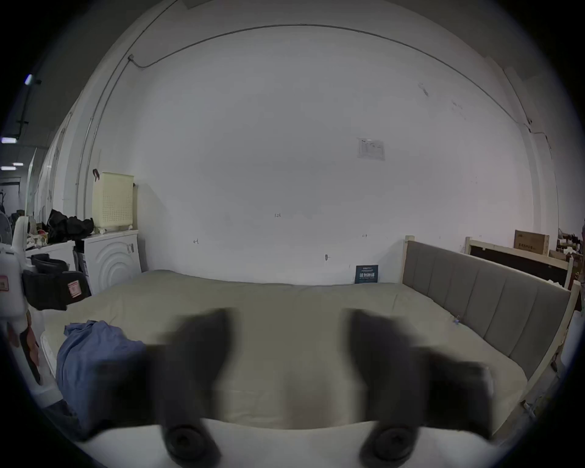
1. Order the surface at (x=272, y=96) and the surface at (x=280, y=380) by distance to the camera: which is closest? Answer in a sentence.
Of the surface at (x=272, y=96) and the surface at (x=280, y=380), the camera is closer to the surface at (x=280, y=380).
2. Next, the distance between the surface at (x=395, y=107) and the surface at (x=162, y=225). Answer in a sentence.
Between the surface at (x=395, y=107) and the surface at (x=162, y=225), the distance is 221.0 centimeters.
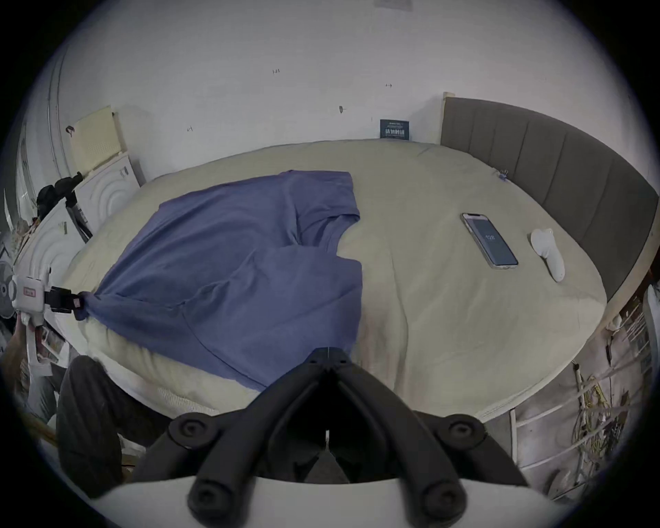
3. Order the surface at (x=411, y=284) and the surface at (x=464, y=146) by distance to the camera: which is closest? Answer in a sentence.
Of the surface at (x=411, y=284) and the surface at (x=464, y=146), the camera is closer to the surface at (x=411, y=284).
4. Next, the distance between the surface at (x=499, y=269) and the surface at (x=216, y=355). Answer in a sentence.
Between the surface at (x=499, y=269) and the surface at (x=216, y=355), the distance is 40.8 centimeters.
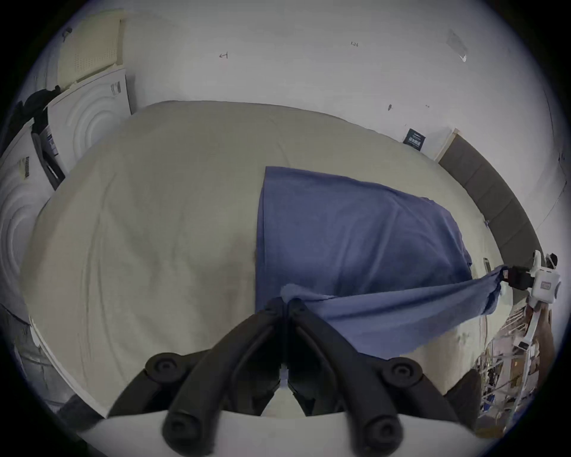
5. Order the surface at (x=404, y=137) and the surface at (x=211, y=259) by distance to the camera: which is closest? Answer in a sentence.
Of the surface at (x=404, y=137) and the surface at (x=211, y=259), the camera is closer to the surface at (x=211, y=259).
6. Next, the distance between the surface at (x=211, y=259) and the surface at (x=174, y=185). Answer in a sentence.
Between the surface at (x=211, y=259) and the surface at (x=174, y=185), the distance is 17.6 centimeters.
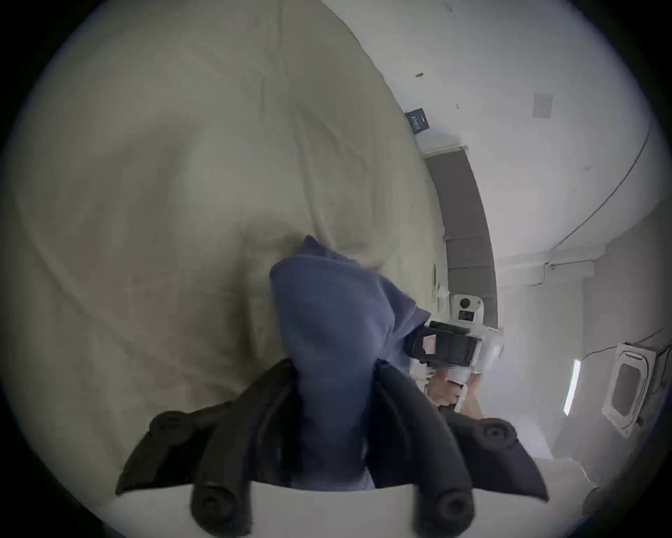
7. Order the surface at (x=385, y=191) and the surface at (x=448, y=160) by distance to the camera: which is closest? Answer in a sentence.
Of the surface at (x=385, y=191) and the surface at (x=448, y=160), the camera is closer to the surface at (x=385, y=191).
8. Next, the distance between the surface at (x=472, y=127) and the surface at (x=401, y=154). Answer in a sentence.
Between the surface at (x=472, y=127) and the surface at (x=401, y=154), the distance is 102.9 centimeters.
